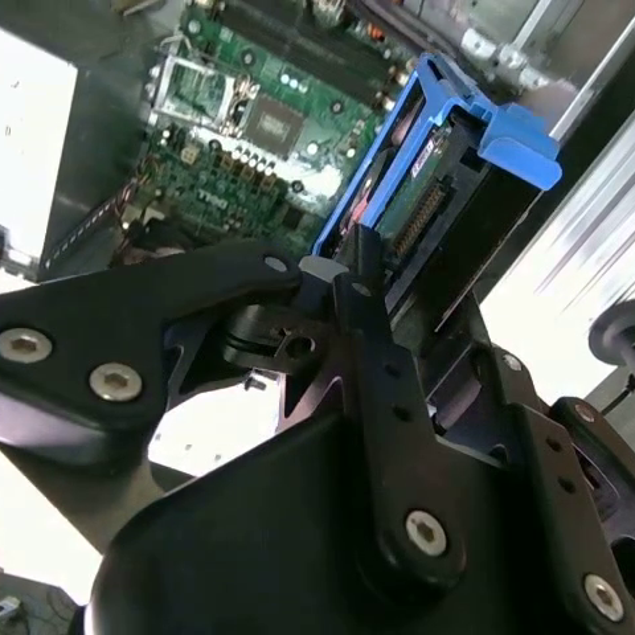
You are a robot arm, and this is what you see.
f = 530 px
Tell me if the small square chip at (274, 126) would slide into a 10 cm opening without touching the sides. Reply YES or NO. YES
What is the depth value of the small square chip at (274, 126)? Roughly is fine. The depth of the small square chip at (274, 126) is 42 cm.
